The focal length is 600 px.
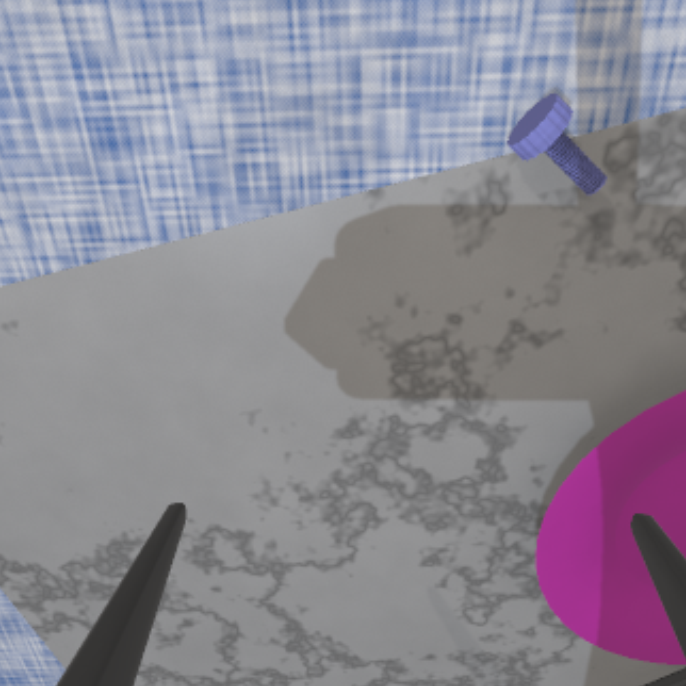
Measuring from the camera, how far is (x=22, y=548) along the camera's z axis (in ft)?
0.940

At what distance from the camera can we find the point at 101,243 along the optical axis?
21.4 centimetres

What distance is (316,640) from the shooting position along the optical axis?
0.314 meters

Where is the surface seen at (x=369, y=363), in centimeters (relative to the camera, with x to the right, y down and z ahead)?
(1.0, 0.8, 23.4)

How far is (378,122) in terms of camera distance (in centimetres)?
19.3

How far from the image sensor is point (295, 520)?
274 mm

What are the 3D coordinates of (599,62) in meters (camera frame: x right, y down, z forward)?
(0.077, -0.084, 0.183)

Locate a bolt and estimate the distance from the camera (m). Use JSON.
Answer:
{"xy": [548, 137], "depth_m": 0.175}

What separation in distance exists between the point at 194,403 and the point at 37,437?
0.071m

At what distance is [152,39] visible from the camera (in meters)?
0.184

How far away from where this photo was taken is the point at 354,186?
7.98 inches

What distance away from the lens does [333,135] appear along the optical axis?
195 mm

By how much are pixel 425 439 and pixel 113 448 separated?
132mm
